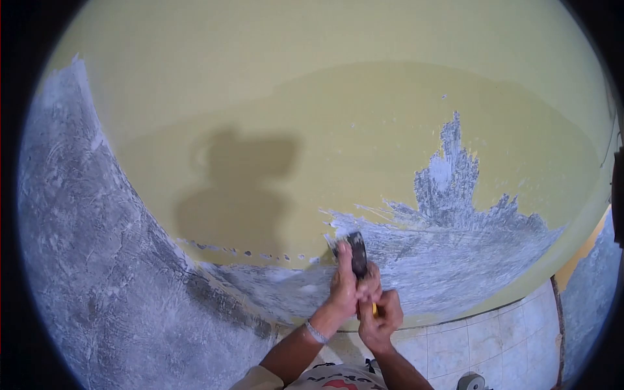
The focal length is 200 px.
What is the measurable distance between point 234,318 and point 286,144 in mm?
878

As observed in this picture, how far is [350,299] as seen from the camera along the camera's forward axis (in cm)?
30.5

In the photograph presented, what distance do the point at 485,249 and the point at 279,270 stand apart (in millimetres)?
522

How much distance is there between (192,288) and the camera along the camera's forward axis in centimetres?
50.1

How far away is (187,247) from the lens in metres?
0.458

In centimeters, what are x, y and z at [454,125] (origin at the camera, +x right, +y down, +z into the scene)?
(14.7, -8.0, 17.8)

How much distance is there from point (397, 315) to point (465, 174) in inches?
9.93

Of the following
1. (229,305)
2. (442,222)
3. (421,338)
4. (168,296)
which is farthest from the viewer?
(421,338)

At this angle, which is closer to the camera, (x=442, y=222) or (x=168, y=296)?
(x=442, y=222)

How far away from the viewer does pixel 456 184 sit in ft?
0.774

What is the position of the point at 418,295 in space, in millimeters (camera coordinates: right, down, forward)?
(330, 341, 573)

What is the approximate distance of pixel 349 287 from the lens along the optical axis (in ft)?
1.000

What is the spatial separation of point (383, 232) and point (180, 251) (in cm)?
55.7

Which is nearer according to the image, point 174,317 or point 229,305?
point 174,317

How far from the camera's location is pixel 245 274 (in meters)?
0.525

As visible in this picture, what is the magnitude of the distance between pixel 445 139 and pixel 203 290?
2.576 ft

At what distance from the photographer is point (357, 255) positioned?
0.326m

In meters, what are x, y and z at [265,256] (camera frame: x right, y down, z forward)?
(-0.130, 0.133, 0.418)

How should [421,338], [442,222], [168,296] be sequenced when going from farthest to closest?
1. [421,338]
2. [168,296]
3. [442,222]

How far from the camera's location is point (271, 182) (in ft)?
0.875

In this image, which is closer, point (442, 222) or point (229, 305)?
point (442, 222)

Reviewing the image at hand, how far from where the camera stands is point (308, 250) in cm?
38.3

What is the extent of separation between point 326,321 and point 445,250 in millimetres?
282
